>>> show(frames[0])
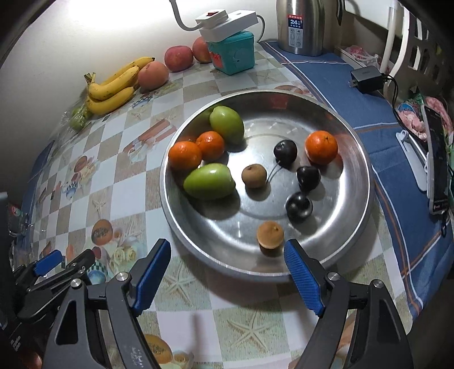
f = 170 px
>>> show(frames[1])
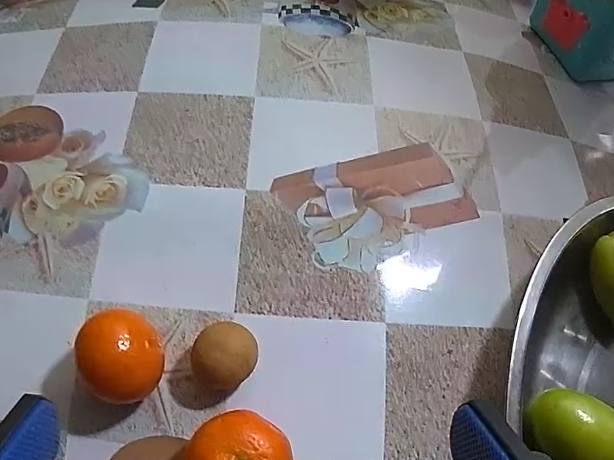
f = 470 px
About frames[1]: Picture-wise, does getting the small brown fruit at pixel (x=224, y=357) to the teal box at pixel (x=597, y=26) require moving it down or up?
up
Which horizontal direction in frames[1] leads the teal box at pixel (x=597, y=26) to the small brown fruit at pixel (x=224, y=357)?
left
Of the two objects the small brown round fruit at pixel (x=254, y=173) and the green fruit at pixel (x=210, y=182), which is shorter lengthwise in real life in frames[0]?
small brown round fruit
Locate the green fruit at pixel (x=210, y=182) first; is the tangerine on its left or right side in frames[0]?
right
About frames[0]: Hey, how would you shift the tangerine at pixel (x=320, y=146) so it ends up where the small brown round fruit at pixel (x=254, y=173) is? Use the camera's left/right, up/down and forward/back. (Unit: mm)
left: 73 / down: 30 / forward: 12
